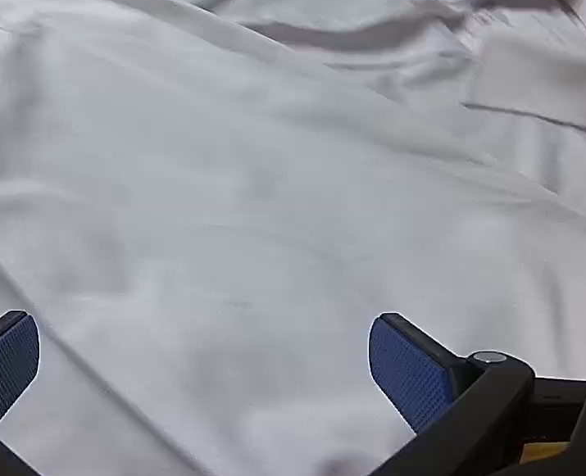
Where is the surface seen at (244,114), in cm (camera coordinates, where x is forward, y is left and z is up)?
(30.0, 2.3, 6.0)

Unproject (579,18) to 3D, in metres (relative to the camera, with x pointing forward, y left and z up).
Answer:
(0.386, -0.206, 0.147)

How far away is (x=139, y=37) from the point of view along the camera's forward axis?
31.5 cm

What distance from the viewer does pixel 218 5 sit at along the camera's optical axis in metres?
0.335

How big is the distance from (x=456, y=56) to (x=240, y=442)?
0.242 meters

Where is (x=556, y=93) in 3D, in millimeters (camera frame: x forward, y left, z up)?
(335, -156, 80)

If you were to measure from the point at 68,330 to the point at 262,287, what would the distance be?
0.264 ft

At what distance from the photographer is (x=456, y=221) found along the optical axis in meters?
0.286

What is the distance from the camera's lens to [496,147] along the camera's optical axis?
0.314 meters

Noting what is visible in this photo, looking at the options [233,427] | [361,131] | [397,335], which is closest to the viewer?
[397,335]

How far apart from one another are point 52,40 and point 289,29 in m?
0.130

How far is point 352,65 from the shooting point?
0.330 metres

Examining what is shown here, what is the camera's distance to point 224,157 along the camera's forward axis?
286 mm

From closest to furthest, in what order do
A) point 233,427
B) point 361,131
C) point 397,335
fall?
point 397,335
point 233,427
point 361,131

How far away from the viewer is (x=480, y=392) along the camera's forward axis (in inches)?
3.35

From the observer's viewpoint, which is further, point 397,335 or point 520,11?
point 520,11

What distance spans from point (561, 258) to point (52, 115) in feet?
0.838

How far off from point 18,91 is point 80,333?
13.3 cm

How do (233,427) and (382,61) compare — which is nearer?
(233,427)

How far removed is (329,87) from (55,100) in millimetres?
140

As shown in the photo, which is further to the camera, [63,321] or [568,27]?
[568,27]

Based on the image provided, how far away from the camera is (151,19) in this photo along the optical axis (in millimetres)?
323

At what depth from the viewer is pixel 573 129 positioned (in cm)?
33.0
